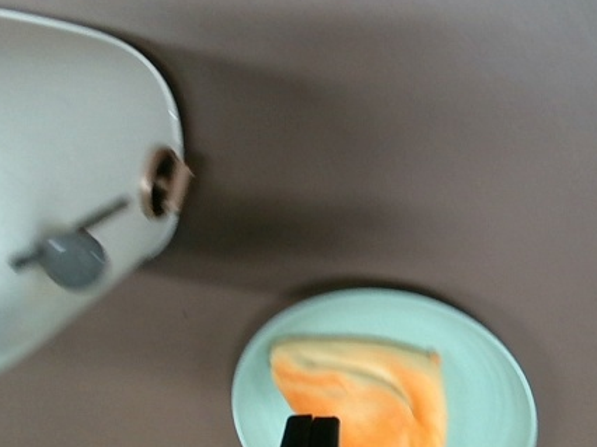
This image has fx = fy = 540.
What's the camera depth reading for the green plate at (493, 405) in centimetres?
33.9
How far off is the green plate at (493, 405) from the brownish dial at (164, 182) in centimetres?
24.8
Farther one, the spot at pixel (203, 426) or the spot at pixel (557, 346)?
spot at pixel (203, 426)
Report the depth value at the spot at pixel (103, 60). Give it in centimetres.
27.9
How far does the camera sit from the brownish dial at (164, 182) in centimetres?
29.9
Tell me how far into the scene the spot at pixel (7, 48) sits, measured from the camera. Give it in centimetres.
23.7
